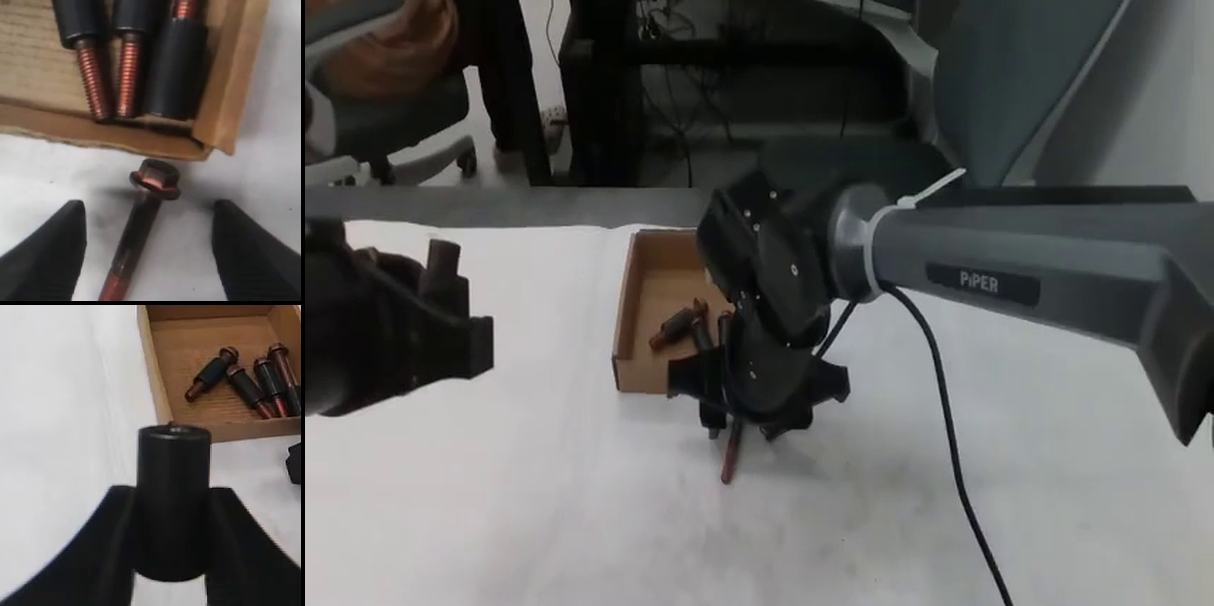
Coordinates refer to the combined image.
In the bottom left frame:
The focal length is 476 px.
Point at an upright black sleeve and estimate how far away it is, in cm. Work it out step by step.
Pixel: (174, 471)
Endpoints: (170, 581), (171, 424)
Size in the image = √((171 − 170)² + (581 − 424)²) = 157 px
True size ≈ 3.6 cm
Depth = focal length × true size / size in the image = 476 × 3.6 / 157 = 10.9 cm
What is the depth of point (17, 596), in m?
0.070
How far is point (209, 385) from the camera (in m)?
0.435
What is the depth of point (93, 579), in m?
0.075
